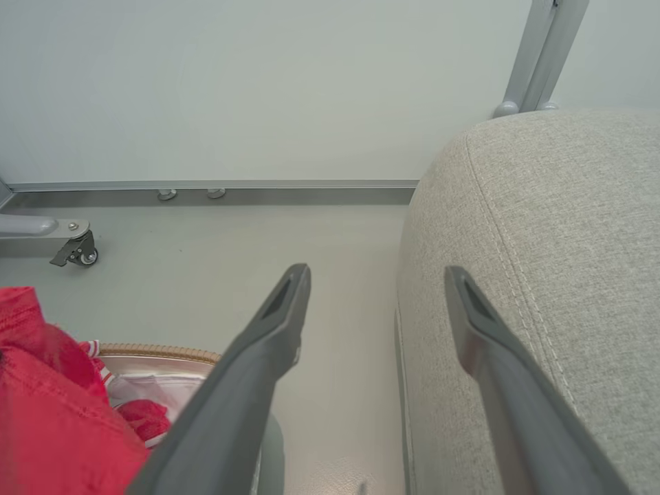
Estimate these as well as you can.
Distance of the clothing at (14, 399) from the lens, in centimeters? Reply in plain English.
Roughly 22 cm.
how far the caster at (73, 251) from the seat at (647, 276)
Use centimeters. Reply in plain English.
~76 cm
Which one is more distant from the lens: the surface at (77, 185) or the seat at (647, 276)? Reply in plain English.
I'd go with the surface at (77, 185).
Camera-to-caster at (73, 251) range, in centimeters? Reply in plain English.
Looks like 62 cm.
